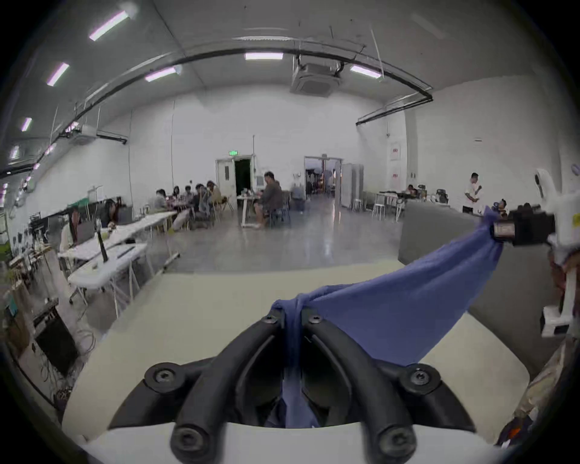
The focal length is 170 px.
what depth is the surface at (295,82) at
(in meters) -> Roughly 2.77 m from the viewpoint.
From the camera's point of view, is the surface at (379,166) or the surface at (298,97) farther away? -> The surface at (379,166) is deeper.
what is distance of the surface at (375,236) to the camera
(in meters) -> I'd estimate 3.56 m.
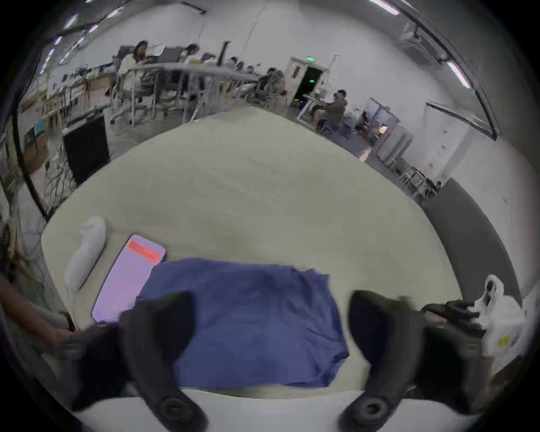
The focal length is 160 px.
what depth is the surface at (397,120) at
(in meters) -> Roughly 4.74 m from the viewpoint.
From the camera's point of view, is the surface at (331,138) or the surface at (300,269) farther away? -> The surface at (331,138) is deeper.
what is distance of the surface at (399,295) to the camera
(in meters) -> I'd estimate 0.34 m.
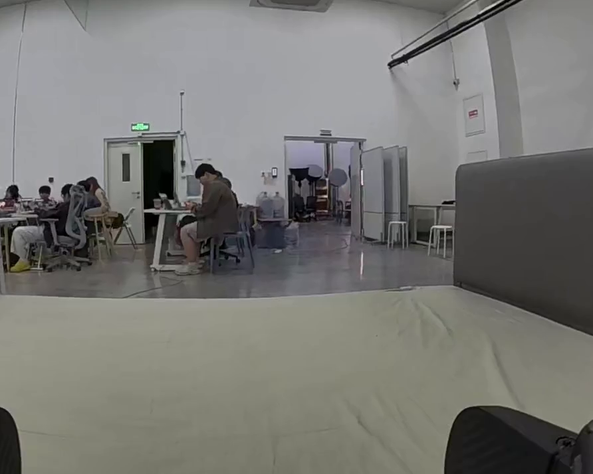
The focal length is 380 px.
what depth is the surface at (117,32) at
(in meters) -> Roughly 6.18 m from the viewpoint.
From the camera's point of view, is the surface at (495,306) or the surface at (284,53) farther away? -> The surface at (284,53) is deeper.
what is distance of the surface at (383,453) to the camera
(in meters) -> I'd estimate 0.50 m.
